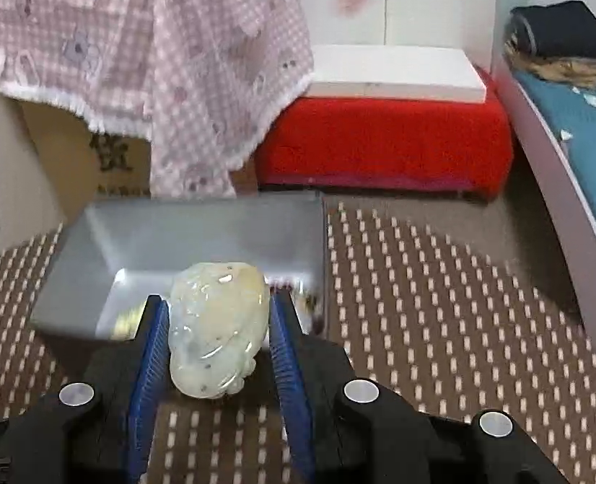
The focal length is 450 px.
Operator: What's farther from the viewpoint: the surface at <391, 200> or the surface at <456, 118>? Reply in plain English.
Robot: Of the surface at <391, 200> and the surface at <456, 118>, the camera is farther from the surface at <391, 200>.
Operator: What's farther from the viewpoint: the surface at <36, 156> or the surface at <307, 133>? Reply in plain English.
Robot: Of the surface at <36, 156> and the surface at <307, 133>, the camera is farther from the surface at <307, 133>.
Operator: What's farther from the viewpoint: the surface at <439, 268> or the surface at <41, 223>? Reply in plain English.
Robot: Of the surface at <439, 268> and the surface at <41, 223>, the camera is farther from the surface at <41, 223>.
Operator: Estimate the camera's range to the surface at <487, 249>. (in cm) Reply in plain English.
Robot: The surface at <487, 249> lies at roughly 124.7 centimeters from the camera.
